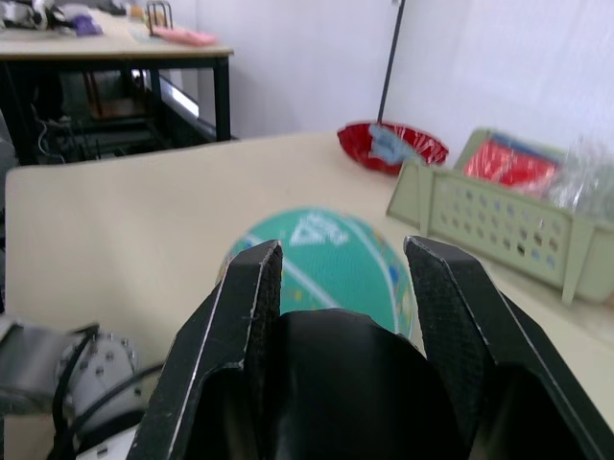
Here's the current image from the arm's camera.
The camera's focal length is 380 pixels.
<question>Is the surface at column 116, row 264 nearer to the point the photo was taken from than the surface at column 59, row 419?
A) No
B) Yes</question>
<answer>A)</answer>
<question>Estimate the camera's range to the surface at column 455, row 299.
A) 15.5cm
B) 4.5cm
C) 10.2cm
D) 6.7cm</question>
<answer>D)</answer>
<question>Compute the depth of the surface at column 333, row 354 in camera coordinates.
A) 13.1cm
B) 6.9cm</question>
<answer>B)</answer>
<question>Which one is more distant from the lens: the surface at column 460, row 170 or the surface at column 447, row 250?
A) the surface at column 447, row 250
B) the surface at column 460, row 170</question>
<answer>B)</answer>
